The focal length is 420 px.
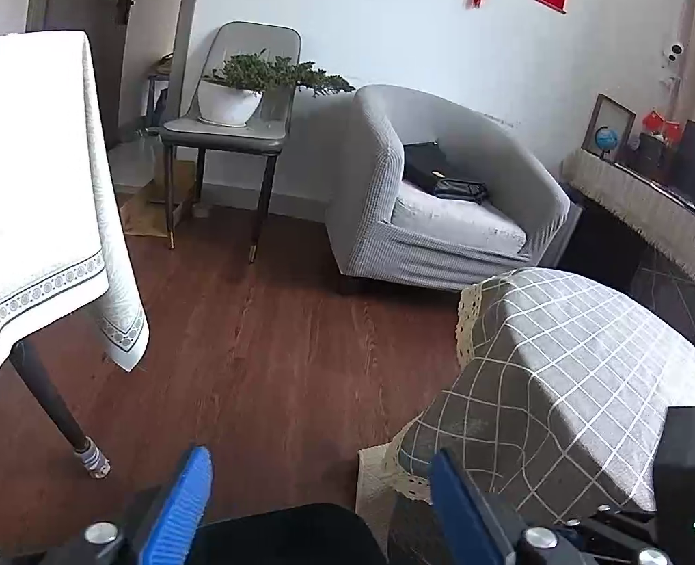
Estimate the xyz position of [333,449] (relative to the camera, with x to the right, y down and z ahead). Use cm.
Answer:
(-2.6, 34.4, 82.5)

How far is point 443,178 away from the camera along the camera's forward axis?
1.345m

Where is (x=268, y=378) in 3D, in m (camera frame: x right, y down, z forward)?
(-0.186, 0.224, 0.957)

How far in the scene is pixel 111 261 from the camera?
429mm

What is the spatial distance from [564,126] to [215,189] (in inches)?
62.18

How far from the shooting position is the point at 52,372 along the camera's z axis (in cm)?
78.6

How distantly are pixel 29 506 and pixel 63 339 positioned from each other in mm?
481

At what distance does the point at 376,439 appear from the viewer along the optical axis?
87.2 centimetres

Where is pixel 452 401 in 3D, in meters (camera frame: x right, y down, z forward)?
(0.104, 0.114, 0.392)

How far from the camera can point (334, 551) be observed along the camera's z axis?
45.2 cm

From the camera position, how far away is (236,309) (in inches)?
45.68

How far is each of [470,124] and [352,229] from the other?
752 mm

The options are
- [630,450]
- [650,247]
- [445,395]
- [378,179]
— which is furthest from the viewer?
[650,247]

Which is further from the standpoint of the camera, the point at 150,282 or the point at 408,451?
the point at 150,282

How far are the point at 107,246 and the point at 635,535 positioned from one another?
510mm

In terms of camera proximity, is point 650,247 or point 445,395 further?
point 650,247

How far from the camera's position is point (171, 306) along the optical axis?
1.107 m

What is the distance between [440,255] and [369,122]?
440 millimetres

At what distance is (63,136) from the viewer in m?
0.307

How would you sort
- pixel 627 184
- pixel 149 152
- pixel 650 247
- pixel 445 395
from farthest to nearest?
pixel 149 152 → pixel 650 247 → pixel 627 184 → pixel 445 395

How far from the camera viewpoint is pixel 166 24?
6.866 ft

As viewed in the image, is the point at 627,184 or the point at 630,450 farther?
the point at 627,184

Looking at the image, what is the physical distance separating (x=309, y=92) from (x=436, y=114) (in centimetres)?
49.9
